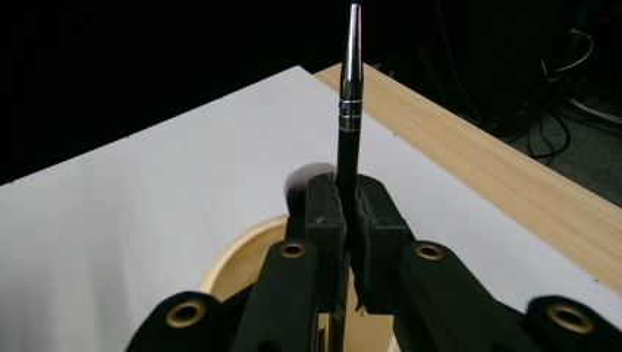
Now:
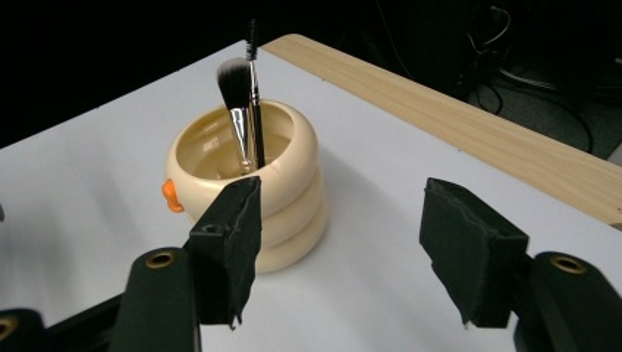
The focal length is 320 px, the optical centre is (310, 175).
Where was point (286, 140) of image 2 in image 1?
hidden
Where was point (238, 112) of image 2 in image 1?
hidden
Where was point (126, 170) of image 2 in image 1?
[147, 232]
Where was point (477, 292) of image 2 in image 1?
on the gripper
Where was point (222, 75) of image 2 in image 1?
[286, 188]
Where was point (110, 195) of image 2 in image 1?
[124, 267]
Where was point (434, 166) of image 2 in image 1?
hidden
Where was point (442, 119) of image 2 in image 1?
[554, 210]
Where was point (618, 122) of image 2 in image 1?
out of view
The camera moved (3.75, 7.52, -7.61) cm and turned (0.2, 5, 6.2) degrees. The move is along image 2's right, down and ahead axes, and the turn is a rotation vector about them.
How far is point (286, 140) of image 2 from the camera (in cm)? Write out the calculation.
Match in image 1: hidden, so can't triangulate
Depth ≈ 24.9 cm
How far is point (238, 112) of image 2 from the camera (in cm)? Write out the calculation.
Match in image 1: hidden, so can't triangulate
Depth ≈ 21.8 cm
